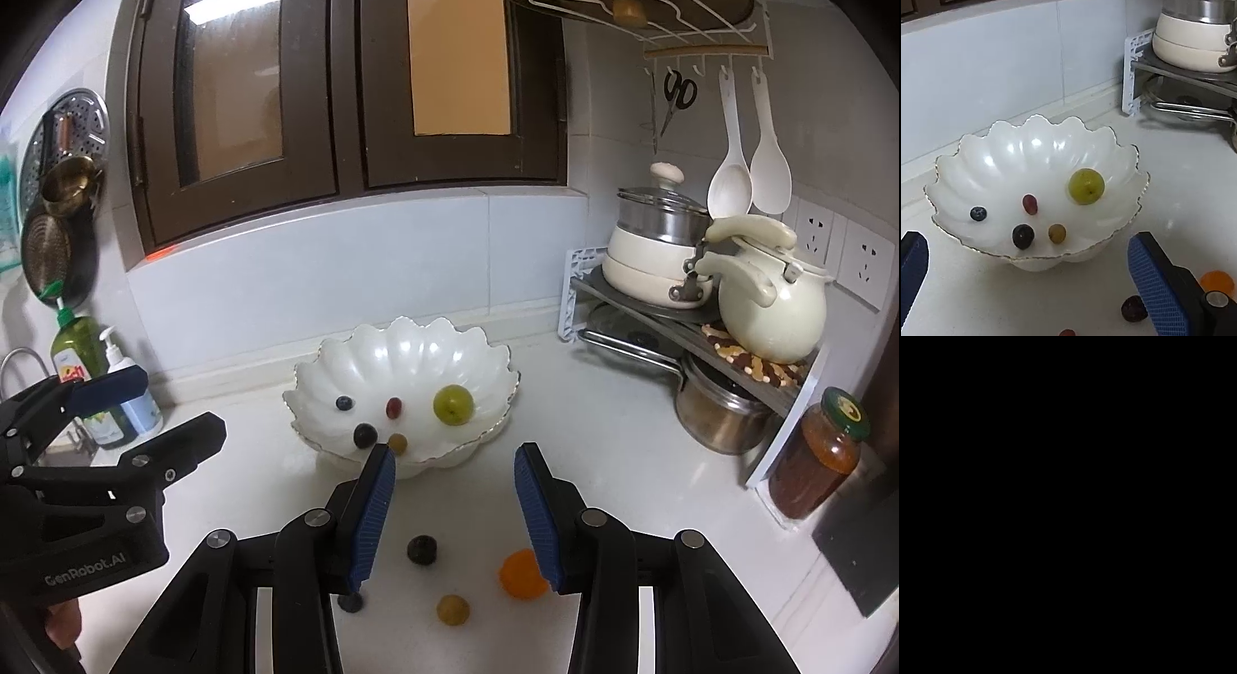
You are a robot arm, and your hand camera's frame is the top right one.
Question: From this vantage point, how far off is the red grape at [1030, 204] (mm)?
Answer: 418 millimetres or so.

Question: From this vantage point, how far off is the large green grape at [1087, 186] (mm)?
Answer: 405 millimetres or so.

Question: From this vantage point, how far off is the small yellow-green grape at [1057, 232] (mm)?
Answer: 368 millimetres or so.

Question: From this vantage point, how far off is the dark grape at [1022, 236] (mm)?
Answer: 364 millimetres or so.

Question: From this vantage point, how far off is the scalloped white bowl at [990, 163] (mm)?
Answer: 490 millimetres or so.

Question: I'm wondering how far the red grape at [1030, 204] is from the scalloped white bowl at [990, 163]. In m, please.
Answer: The distance is about 0.108 metres.

